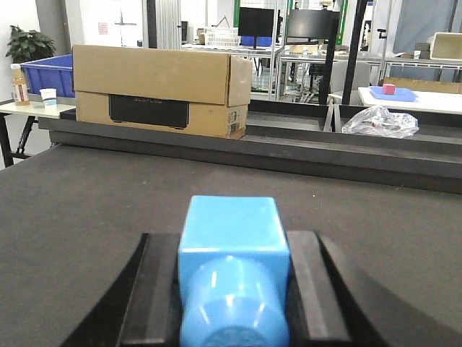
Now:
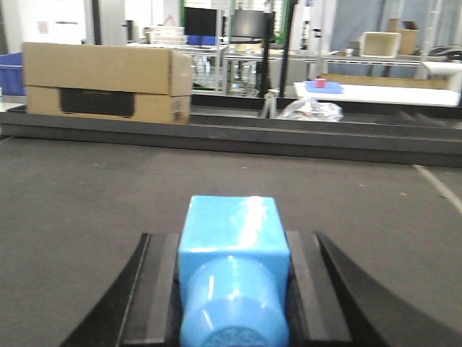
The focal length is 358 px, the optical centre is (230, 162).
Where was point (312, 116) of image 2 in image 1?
[383, 128]
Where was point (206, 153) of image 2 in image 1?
[266, 173]
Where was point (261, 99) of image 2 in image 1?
[323, 106]
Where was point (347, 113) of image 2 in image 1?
[423, 125]
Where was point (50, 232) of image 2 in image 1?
[86, 272]
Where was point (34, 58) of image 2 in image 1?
[84, 62]
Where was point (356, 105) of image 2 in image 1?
[434, 116]
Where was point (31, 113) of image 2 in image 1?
[80, 120]
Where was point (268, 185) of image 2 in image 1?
[344, 221]
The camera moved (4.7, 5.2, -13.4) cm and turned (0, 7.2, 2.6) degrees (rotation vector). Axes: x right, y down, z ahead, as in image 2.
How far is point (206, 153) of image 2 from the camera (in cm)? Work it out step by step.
Same point in image 1: (266, 173)
Lens distortion: small
With the camera's turn undone = (266, 173) rotated by (0, -7.2, -2.6) degrees = (221, 172)
Parallax in y = 172 - 153 = 19 px
Pixels from centre = 172 - 162 = 10 px
Depth = (focal length * move down - pixels from centre * move ahead) / parallax = (358 * 5.2 - 10 * (-13.4)) / 19 = (1861.6 - (-134)) / 19 = 1995.6 / 19 = 105.0 cm
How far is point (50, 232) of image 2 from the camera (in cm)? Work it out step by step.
Same point in image 1: (86, 272)
Lens distortion: small
With the camera's turn undone = (86, 272) rotated by (0, -7.2, -2.6) degrees = (36, 287)
Parallax in y = 287 - 232 = 55 px
Pixels from centre = 287 - 162 = 125 px
Depth = (focal length * move down - pixels from centre * move ahead) / parallax = (358 * 5.2 - 125 * (-13.4)) / 55 = (1861.6 - (-1675)) / 55 = 3536.6 / 55 = 64.3 cm
